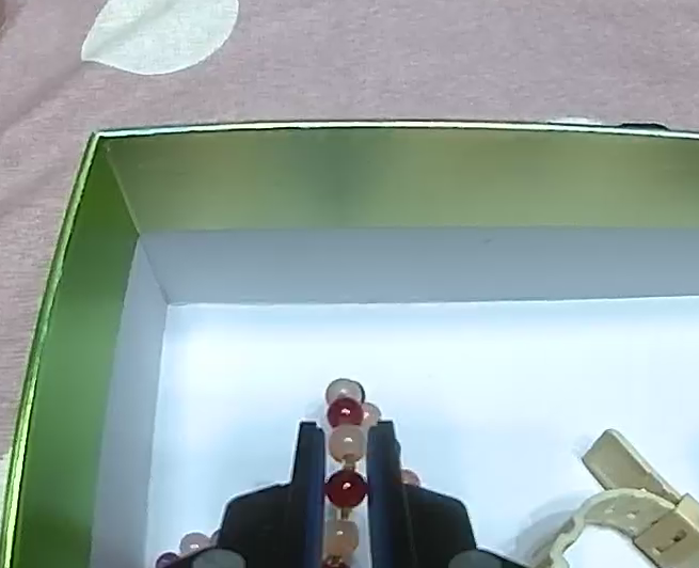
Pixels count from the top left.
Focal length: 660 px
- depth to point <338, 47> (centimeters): 25.3
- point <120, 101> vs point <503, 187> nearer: point <503, 187>
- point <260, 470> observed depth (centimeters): 16.4
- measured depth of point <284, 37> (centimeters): 25.5
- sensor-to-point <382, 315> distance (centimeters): 18.6
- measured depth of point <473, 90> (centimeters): 24.4
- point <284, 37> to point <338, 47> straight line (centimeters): 2.3
